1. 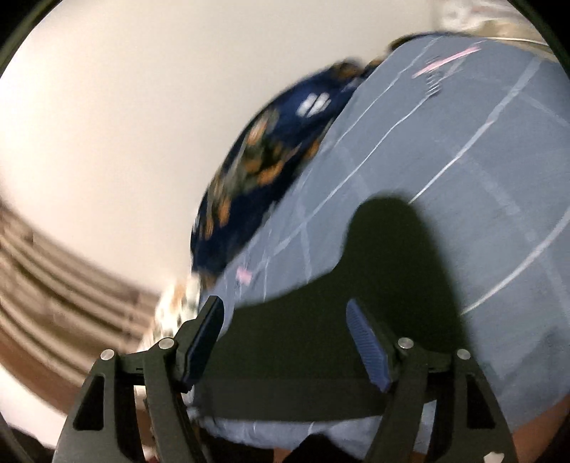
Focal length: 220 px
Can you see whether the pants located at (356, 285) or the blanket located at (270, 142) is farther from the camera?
blanket
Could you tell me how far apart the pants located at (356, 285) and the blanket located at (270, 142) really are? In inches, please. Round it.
15
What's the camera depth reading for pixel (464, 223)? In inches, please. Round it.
5
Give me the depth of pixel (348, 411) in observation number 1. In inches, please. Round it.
6
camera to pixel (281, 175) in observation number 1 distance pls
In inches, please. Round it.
19
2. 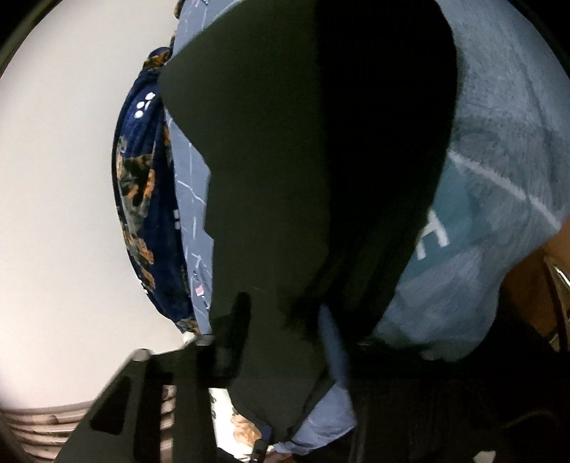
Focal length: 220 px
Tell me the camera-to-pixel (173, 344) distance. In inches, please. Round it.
35
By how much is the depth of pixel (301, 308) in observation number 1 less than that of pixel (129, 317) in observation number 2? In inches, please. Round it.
16
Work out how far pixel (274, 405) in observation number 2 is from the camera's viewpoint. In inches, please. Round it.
10
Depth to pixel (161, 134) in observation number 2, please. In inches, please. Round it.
15
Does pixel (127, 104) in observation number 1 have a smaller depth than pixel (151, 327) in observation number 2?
Yes
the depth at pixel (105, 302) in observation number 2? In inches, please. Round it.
24
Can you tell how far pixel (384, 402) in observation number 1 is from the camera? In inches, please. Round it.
5
